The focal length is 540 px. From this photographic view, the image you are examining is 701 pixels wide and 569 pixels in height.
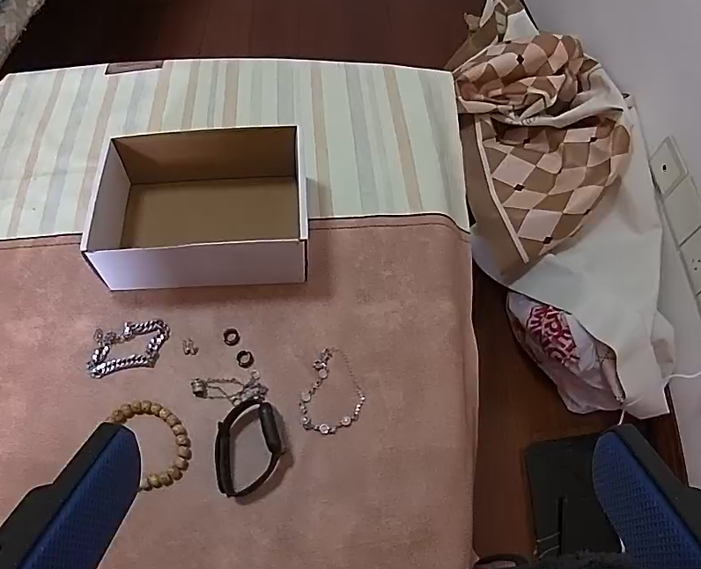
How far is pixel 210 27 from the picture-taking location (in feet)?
4.271

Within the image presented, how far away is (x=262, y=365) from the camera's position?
43.7 cm

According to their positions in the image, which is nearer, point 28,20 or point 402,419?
point 402,419

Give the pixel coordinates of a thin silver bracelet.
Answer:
[333,402]

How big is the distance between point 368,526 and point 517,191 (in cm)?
65.0

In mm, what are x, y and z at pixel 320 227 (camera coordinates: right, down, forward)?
(-27, -52, 499)

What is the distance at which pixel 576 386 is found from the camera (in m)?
0.822

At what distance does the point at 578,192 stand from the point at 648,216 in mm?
147

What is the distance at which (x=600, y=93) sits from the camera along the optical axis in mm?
909

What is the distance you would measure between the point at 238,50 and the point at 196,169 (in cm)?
91.7

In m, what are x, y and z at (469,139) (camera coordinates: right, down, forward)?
(0.207, -0.252, 0.908)

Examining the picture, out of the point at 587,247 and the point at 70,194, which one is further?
the point at 587,247

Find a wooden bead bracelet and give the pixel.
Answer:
(159, 443)

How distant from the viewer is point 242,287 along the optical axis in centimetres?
46.6

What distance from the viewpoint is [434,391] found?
17.10 inches

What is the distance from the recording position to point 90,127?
21.43 inches

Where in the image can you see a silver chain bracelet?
(130, 349)

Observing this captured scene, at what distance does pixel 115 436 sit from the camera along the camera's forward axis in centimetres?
10.3

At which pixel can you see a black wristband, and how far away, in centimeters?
[249, 450], 40.4 centimeters

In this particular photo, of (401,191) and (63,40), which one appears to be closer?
(401,191)

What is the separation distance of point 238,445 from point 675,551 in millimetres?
370
